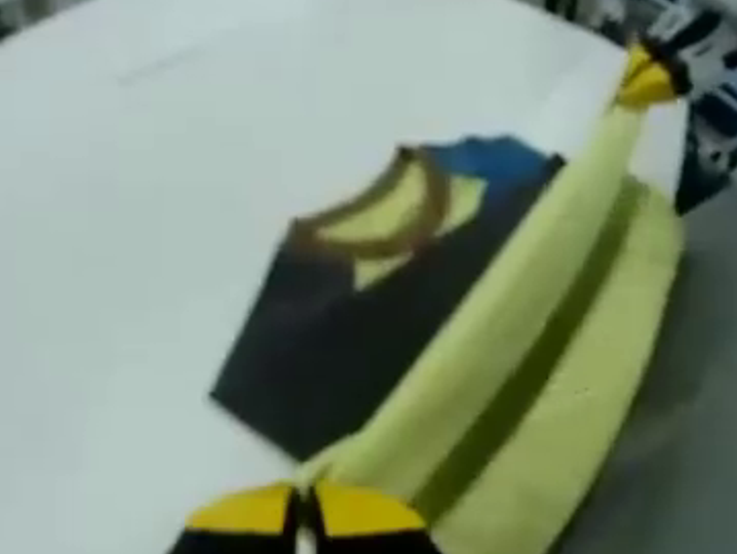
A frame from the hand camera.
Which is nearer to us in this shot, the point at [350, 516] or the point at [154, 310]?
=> The point at [350, 516]
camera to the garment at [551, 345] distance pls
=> 229 mm
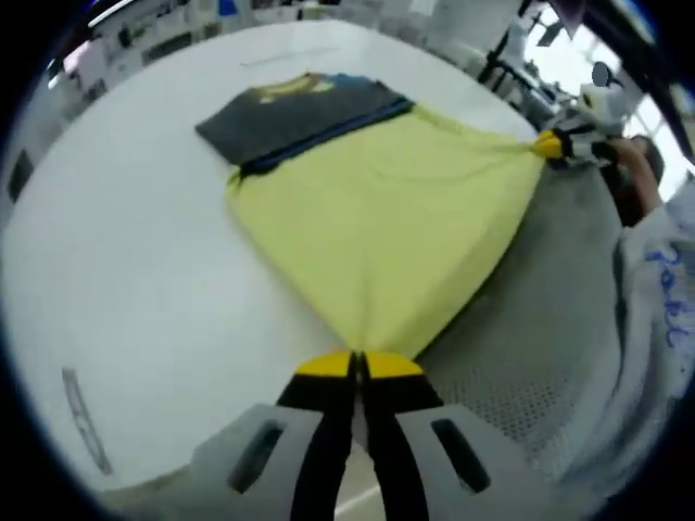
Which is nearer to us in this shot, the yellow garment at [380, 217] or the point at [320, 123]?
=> The yellow garment at [380, 217]
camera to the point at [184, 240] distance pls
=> 182 mm
